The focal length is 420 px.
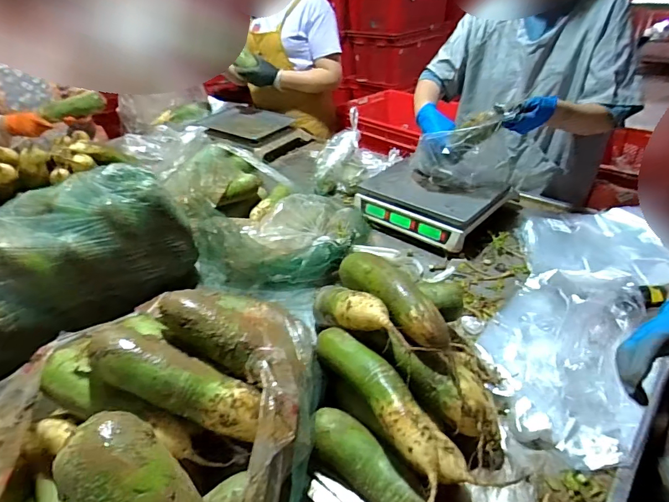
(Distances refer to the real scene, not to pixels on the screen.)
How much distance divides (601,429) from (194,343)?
23.68 inches

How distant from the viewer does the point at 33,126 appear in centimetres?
160.7

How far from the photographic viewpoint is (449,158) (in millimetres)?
1059

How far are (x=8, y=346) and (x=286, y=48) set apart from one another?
140.8 centimetres

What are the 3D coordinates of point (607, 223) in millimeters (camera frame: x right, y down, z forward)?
(694, -70, 1076)

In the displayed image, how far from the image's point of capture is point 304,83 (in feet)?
5.70

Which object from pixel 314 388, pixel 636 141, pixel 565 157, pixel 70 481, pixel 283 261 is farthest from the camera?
pixel 636 141

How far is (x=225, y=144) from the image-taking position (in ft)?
4.32

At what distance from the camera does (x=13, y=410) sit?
55.5 cm

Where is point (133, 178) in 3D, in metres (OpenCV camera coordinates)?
(-0.398, -0.143, 0.838)

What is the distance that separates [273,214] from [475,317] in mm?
480

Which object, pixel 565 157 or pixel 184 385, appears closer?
pixel 184 385

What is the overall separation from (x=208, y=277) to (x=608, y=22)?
1.16m

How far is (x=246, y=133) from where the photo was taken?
156.6 centimetres

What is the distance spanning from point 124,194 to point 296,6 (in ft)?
4.06

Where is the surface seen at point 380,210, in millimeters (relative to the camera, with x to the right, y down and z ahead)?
(124, -108, 1140)

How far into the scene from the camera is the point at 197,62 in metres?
2.02

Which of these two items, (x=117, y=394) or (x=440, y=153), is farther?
(x=440, y=153)

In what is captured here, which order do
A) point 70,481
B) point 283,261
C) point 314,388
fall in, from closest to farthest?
point 70,481 < point 314,388 < point 283,261

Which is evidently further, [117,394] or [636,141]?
[636,141]

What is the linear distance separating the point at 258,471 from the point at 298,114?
1512 mm

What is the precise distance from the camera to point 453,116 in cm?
134.9

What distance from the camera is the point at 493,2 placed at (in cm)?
120.6
